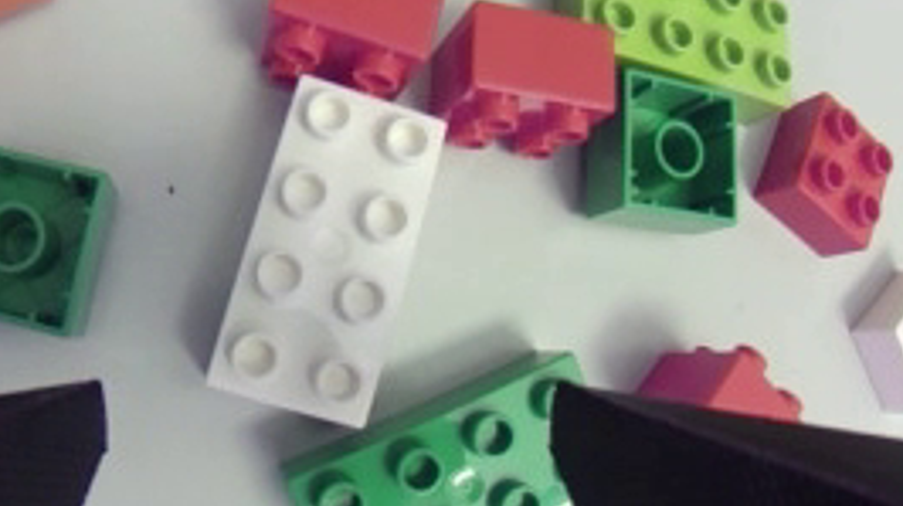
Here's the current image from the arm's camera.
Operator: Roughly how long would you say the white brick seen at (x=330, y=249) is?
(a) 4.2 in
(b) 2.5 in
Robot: (b)
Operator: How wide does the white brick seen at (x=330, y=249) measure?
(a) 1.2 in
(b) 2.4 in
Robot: (a)
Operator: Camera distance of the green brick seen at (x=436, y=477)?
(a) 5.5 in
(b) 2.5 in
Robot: (a)
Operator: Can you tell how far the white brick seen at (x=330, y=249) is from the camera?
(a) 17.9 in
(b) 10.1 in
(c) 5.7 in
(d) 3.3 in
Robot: (c)
